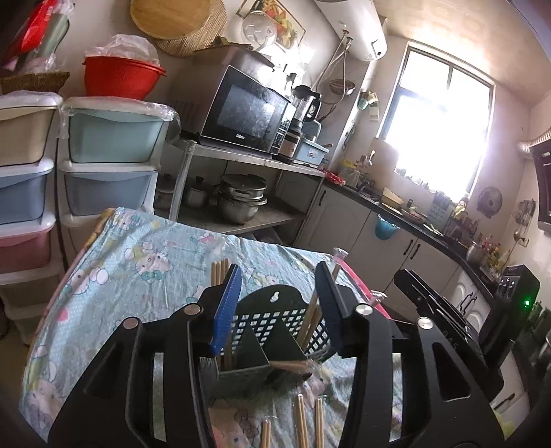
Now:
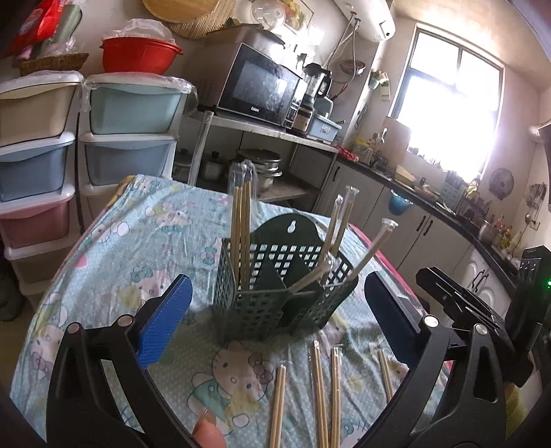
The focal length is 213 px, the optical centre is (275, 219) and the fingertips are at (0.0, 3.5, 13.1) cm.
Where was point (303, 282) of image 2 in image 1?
[286, 354]
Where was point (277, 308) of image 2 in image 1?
[260, 377]
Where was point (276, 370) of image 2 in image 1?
[261, 425]
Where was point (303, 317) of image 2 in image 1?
[287, 375]
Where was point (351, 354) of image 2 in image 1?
[335, 403]
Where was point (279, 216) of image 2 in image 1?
[262, 288]
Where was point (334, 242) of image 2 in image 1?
[318, 304]
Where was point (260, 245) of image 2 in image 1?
[242, 316]
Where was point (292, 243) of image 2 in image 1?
[275, 310]
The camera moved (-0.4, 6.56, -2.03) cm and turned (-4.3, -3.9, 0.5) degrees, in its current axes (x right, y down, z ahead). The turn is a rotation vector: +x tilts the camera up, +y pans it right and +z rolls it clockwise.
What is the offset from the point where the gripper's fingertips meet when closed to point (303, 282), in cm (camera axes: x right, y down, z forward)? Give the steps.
Match in image 1: (286, 354)
Lens distortion: too large to triangulate
Depth by eye ~ 19.0 cm
Right of the camera ~ 2.6 cm
Down from the camera ~ 5.8 cm
Offset = (right, down, depth) - fingertips = (2.6, 5.8, 19.0) - (0.0, 3.5, 13.1) = (2.6, 2.3, 5.9) cm
Would the fingertips close on that exact spot? no
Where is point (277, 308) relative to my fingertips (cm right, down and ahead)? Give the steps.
Match in image 1: (260, 377)
Lens distortion: too large to triangulate
Depth by eye ~ 23.2 cm
Right of the camera ~ 0.3 cm
Down from the camera ~ 10.2 cm
Offset = (right, down, depth) - fingertips = (0.3, 10.2, 23.2) - (0.0, 3.5, 13.1) = (0.3, 6.7, 10.1) cm
Would the fingertips close on that exact spot? no
